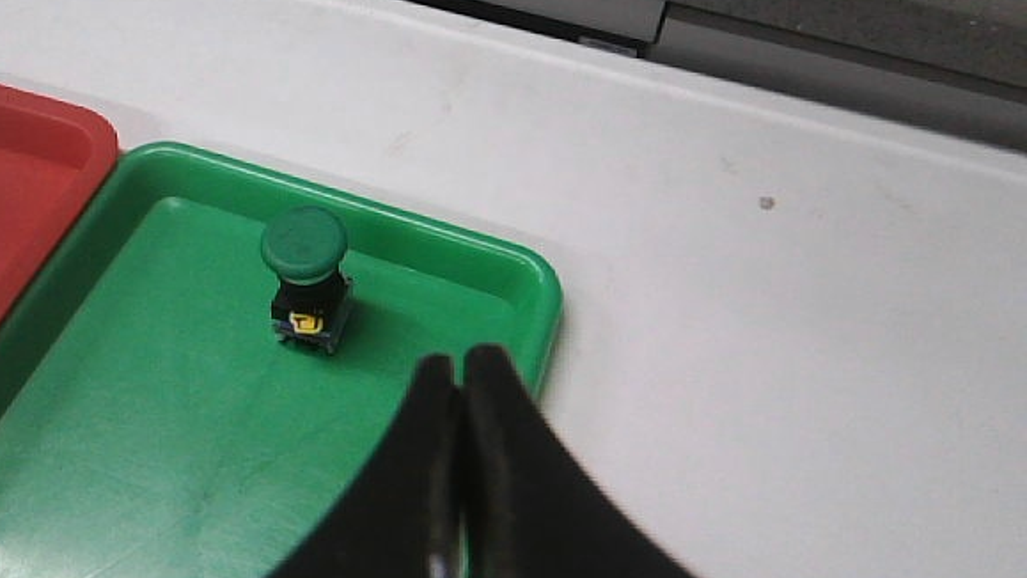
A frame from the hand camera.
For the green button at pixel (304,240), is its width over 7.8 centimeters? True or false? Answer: false
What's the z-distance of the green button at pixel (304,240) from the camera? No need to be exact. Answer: The camera is 15 inches from the green button at pixel (304,240).
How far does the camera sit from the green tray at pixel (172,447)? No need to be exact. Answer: 16 inches from the camera.
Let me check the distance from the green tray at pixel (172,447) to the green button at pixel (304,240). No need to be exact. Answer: Close to 5 inches.
